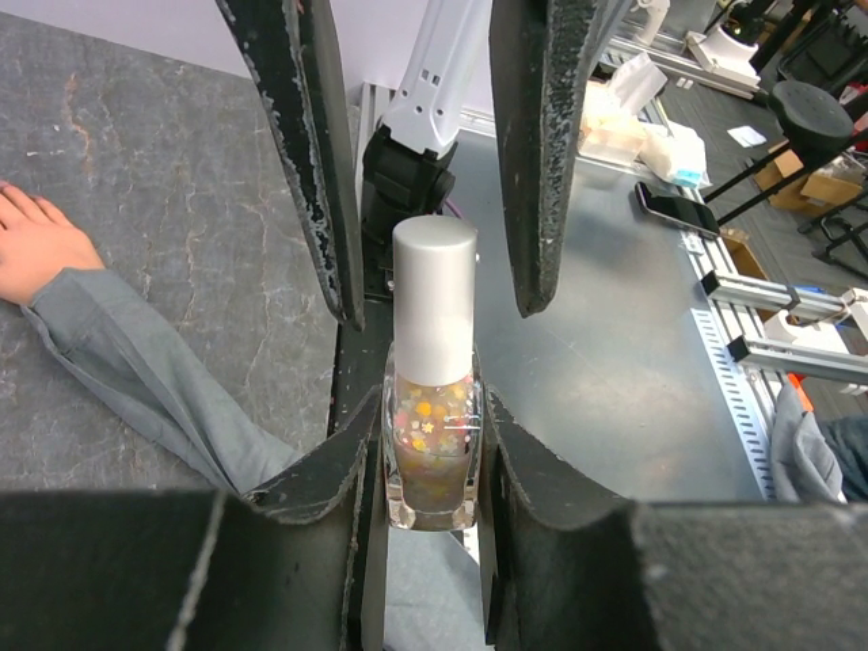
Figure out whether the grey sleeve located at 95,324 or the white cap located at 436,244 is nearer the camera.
the white cap
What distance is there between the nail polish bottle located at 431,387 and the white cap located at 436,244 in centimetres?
approximately 3.0 cm
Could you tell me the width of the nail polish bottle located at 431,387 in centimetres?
approximately 1.9 cm
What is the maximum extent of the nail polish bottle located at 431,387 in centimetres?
approximately 6.7 cm
